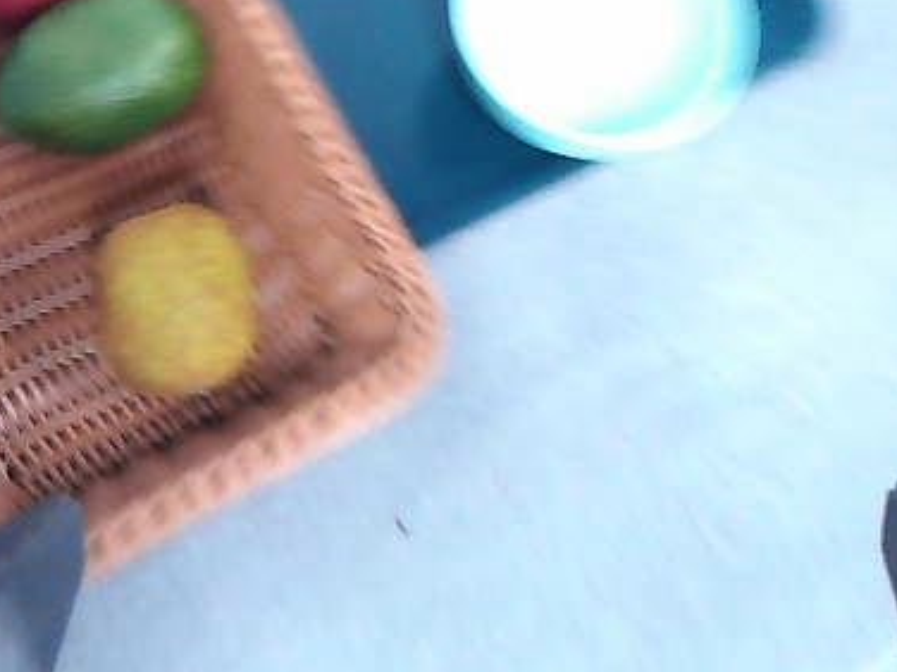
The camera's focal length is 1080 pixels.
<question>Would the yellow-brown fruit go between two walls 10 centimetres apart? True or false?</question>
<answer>true</answer>
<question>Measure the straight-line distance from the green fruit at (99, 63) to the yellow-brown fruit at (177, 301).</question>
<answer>9.6 centimetres</answer>
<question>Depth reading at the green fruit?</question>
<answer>40.2 centimetres</answer>
